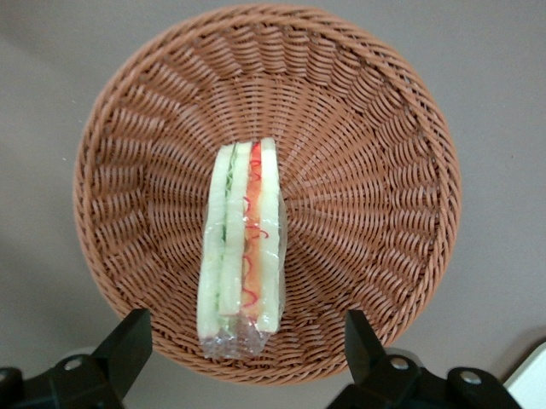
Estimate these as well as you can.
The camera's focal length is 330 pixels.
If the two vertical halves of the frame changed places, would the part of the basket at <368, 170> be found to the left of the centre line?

yes

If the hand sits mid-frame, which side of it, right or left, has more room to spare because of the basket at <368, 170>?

left

